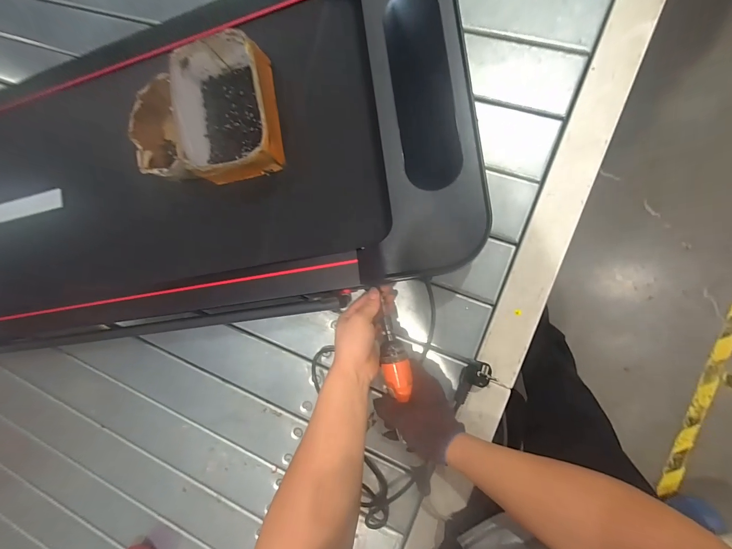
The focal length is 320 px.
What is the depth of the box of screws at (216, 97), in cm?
48.3
